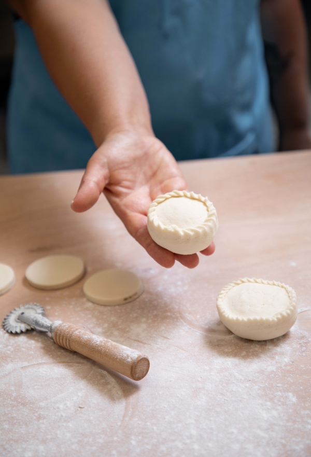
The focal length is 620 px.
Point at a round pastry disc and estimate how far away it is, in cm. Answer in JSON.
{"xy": [113, 287], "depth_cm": 69.0}
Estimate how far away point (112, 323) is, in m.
0.649
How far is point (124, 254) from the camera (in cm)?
77.0
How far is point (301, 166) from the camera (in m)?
0.955
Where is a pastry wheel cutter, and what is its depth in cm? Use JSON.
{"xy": [79, 341], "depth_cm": 59.6}
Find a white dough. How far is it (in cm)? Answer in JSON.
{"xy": [257, 308], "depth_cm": 61.2}
